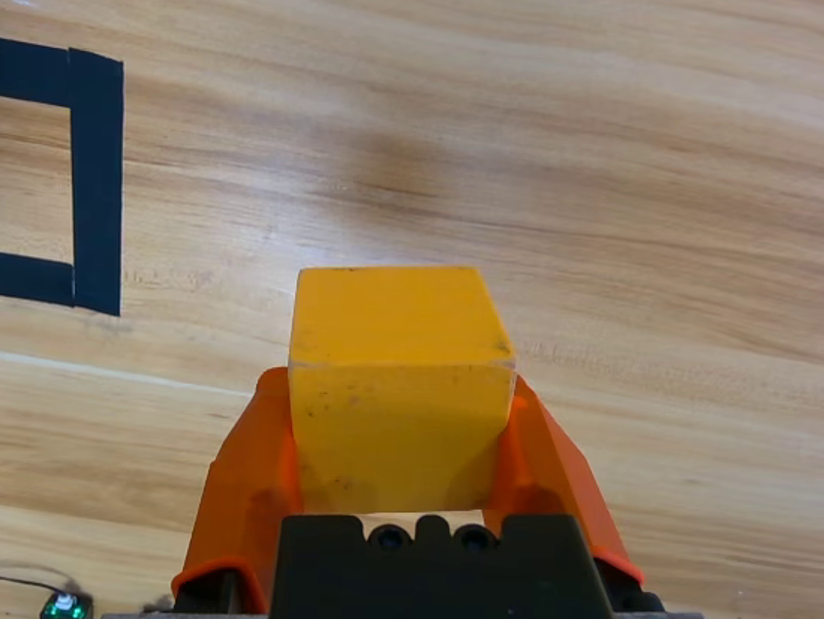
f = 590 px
Would it be a mistake to say the yellow cube at column 396, row 385 is farther from the camera than the tape square?

yes

Sweeping across the picture rightward, which of the tape square or the yellow cube at column 396, row 385 gets touched first?

the tape square

If this photo were flipped left to right, which half would the tape square appear in, left or right?

right

Plotting raw top-origin pixel (x, y) centers on a standard y-up chart, which point sits nearer the chart's top, the tape square or the yellow cube at column 396, row 385?

the yellow cube

Assuming they are the same real size, which would fill less of this camera's frame, the yellow cube at column 396, row 385 or the tape square?

the tape square

